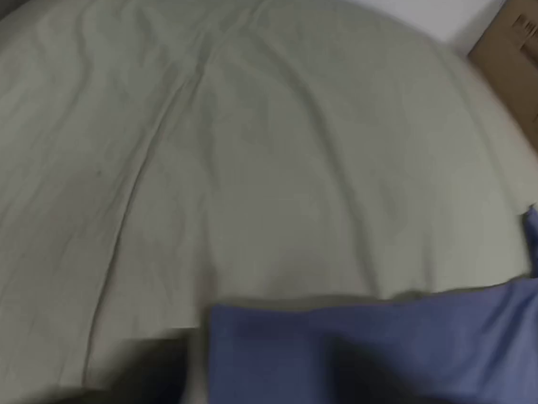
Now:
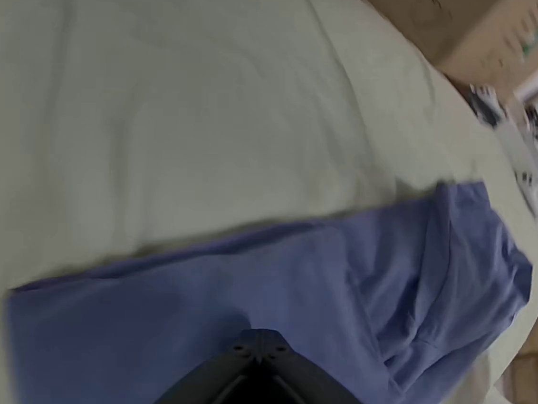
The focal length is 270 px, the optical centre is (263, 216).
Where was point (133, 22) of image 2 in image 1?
[393, 146]
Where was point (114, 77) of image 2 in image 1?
[413, 237]
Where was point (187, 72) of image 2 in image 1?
[456, 236]
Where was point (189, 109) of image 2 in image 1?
[466, 283]
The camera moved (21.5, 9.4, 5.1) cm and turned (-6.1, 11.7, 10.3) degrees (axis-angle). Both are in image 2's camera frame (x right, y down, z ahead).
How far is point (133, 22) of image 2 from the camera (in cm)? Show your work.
In image 1: (393, 146)
Lens distortion: too large to triangulate
Depth by eye ≈ 23.0 cm
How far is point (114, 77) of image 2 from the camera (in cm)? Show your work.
In image 1: (413, 237)
Lens distortion: too large to triangulate
Depth by eye ≈ 18.9 cm
